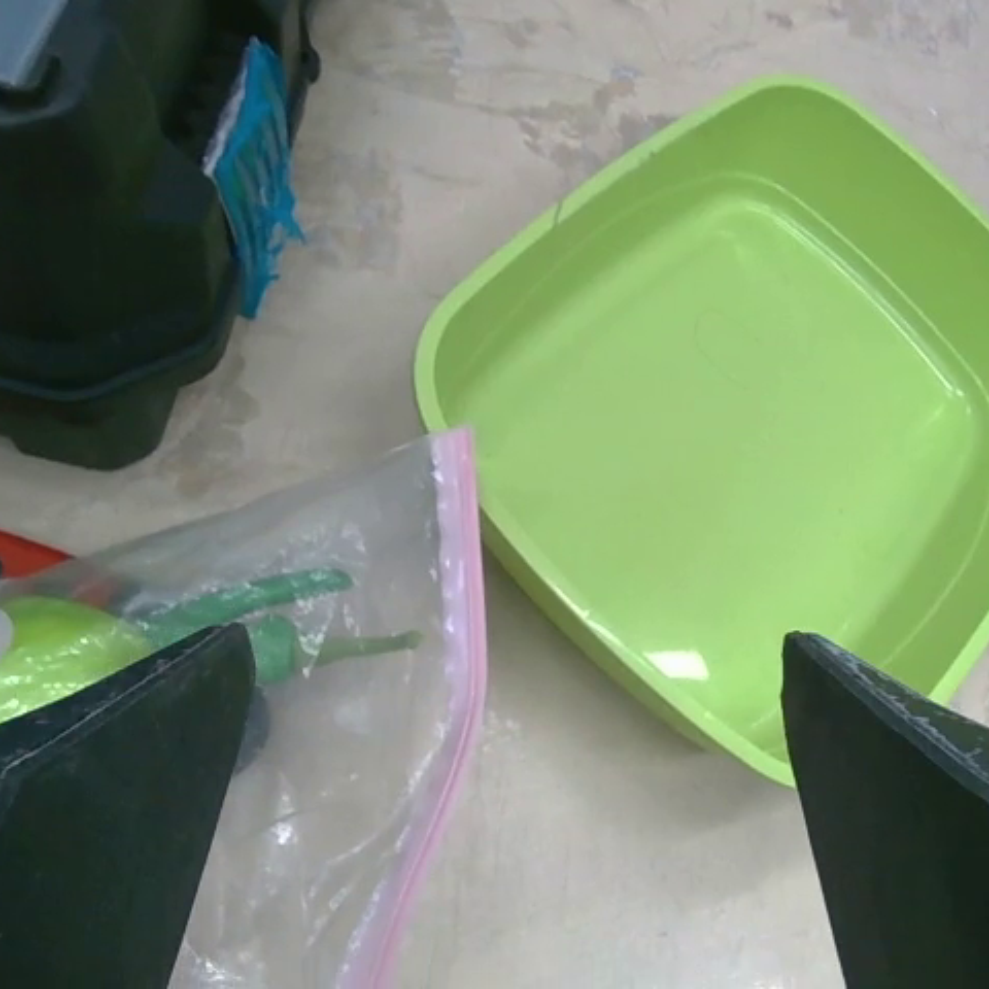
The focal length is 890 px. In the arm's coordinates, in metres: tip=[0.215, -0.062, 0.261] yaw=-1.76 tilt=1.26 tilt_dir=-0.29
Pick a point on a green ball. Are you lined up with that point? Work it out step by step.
Green ball: pixel (21, 654)
Where the gripper would land, going straight down: (354, 786)
Gap right in the picture ≈ -0.105 m
Gap up in the picture ≈ 0.020 m
Picture right, in the arm's axes = (cos(yaw), sin(yaw)) = (cos(-1.76), sin(-1.76)) = (-0.188, -0.982)
Picture up, in the arm's axes = (-sin(yaw), cos(yaw)) = (0.982, -0.188)
Move = gap right × picture right + gap up × picture up = -0.105 × (-0.188, -0.982) + 0.020 × (0.982, -0.188) = (0.039, 0.099) m
New position = tip + move = (0.215, -0.062) + (0.039, 0.099) = (0.254, 0.037) m
Distance to move = √(0.039² + 0.099²) = 0.106 m
Lined up (within 0.02 m)? 0.106 ≥ 0.02, so no
